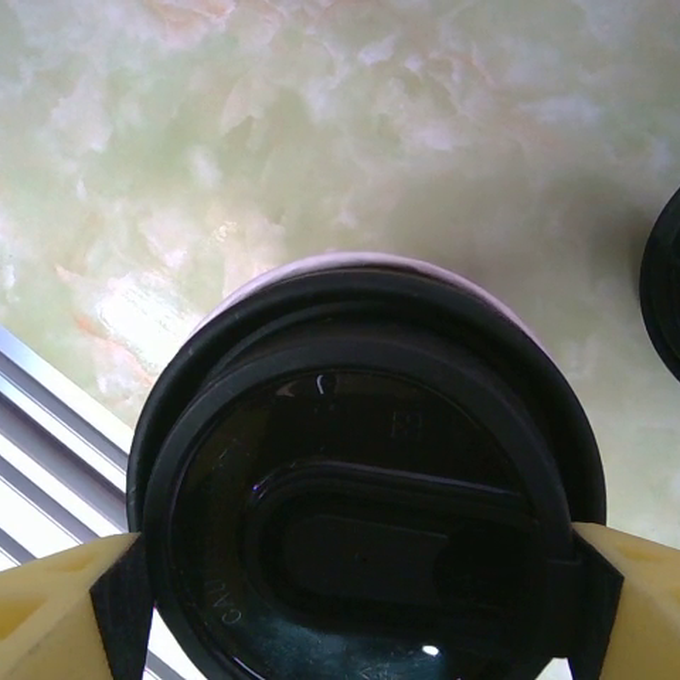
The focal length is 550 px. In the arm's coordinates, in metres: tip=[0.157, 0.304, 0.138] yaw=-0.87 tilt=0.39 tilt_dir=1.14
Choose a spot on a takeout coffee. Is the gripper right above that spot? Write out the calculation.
Takeout coffee: at (361, 497)
Spot straight below the gripper: (354, 557)
Offset right in the image ≈ 0.003 m
Offset up in the image ≈ 0.012 m
Image right, in the arm's axes = (cos(yaw), sin(yaw)) = (cos(-0.87), sin(-0.87)) = (0.645, -0.764)
Image up, in the arm's axes = (-sin(yaw), cos(yaw)) = (0.764, 0.645)
Move = offset right × image right + offset up × image up = 0.003 × (0.645, -0.764) + 0.012 × (0.764, 0.645) = (0.011, 0.005) m
Goal = tip + move = (0.157, 0.304) + (0.011, 0.005) = (0.168, 0.309) m
Distance to move = √(0.011² + 0.005²) = 0.012 m
Lined up (within 0.02 m)? 0.012 < 0.02, so yes
